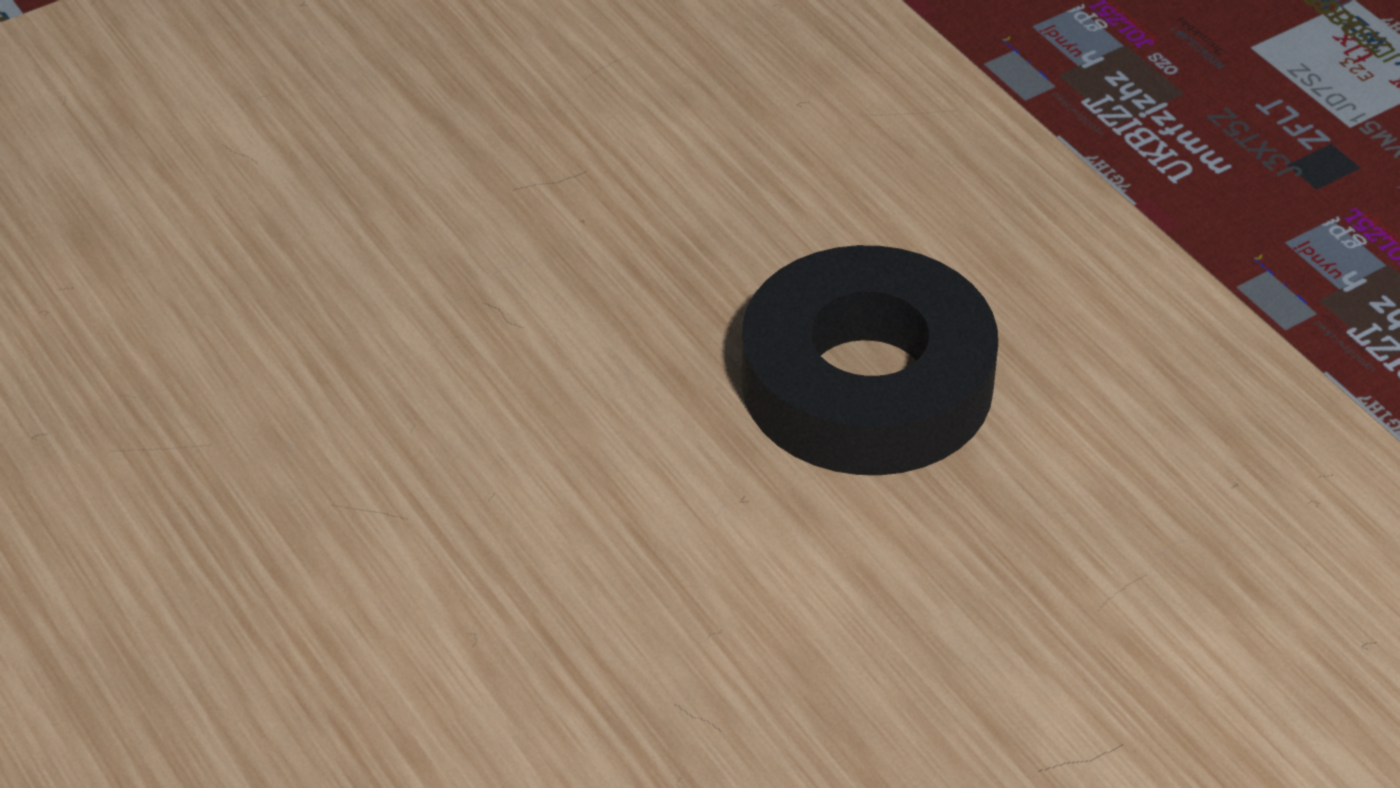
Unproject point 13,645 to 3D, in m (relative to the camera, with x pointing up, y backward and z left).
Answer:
(-0.063, -0.696, 0.173)

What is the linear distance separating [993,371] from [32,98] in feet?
1.023

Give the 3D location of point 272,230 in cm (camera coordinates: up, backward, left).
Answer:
(4.7, -80.1, 12.4)

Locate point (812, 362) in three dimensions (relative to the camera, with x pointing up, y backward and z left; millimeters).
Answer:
(8, -737, -30)

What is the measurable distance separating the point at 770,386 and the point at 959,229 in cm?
10.1

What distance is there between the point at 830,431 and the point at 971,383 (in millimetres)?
40

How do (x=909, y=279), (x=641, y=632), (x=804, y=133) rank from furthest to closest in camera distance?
1. (x=804, y=133)
2. (x=909, y=279)
3. (x=641, y=632)

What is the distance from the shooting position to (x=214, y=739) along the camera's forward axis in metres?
0.675

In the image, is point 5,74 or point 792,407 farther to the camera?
point 5,74

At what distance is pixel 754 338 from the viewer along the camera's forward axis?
0.743m

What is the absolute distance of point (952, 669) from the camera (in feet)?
2.262

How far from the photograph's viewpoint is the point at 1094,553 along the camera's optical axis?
0.715m

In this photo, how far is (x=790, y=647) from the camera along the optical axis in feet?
2.278

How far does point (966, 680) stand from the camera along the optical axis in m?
0.687

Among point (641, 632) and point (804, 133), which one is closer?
point (641, 632)

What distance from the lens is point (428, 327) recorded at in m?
0.774

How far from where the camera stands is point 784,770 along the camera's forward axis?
668 mm

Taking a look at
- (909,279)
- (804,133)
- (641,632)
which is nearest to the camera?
(641,632)

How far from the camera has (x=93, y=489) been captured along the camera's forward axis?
2.402 ft

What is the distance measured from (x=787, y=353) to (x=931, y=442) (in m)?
0.045

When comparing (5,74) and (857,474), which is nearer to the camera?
(857,474)

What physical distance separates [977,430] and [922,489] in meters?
0.026

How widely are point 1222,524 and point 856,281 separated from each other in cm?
12.0
